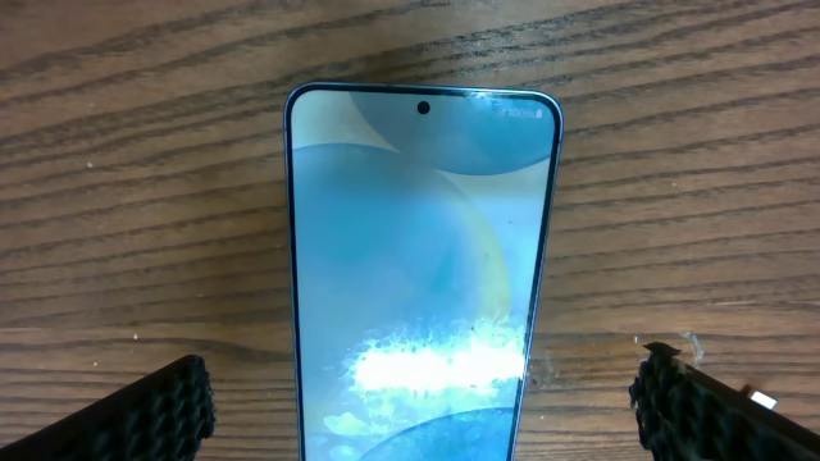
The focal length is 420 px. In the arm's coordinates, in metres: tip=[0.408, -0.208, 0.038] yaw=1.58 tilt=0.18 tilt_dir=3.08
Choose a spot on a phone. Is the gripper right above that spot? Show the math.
Phone: at (423, 161)
Going straight down, the gripper lands at: (406, 308)
Gap right in the image ≈ 0.004 m
Gap up in the image ≈ 0.046 m
Image right, in the arm's axes = (cos(yaw), sin(yaw)) = (cos(1.58), sin(1.58)) = (-0.009, 1.000)
Image up, in the arm's axes = (-sin(yaw), cos(yaw)) = (-1.000, -0.009)
Move = gap right × image right + gap up × image up = 0.004 × (-0.009, 1.000) + 0.046 × (-1.000, -0.009) = (-0.046, 0.004) m
Target = tip + move = (0.408, -0.208) + (-0.046, 0.004) = (0.362, -0.204) m
Length of the move = √((-0.046)² + 0.004²) = 0.046 m
Lined up (within 0.02 m)? 0.046 ≥ 0.02, so no
